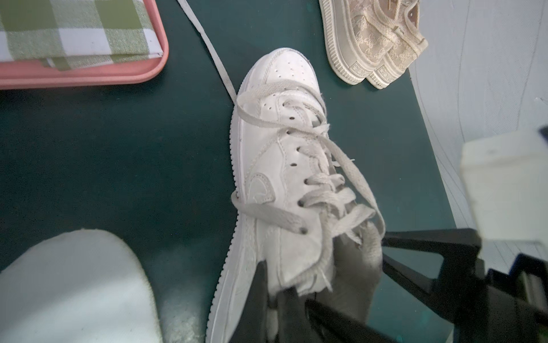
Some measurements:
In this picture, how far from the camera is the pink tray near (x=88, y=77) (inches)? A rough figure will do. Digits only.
5
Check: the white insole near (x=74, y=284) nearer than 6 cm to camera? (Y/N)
N
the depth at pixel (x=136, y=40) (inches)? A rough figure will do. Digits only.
5
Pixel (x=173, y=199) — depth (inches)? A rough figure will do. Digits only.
6
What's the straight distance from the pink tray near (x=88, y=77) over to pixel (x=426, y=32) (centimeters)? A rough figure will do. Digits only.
61
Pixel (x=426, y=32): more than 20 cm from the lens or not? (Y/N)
Y
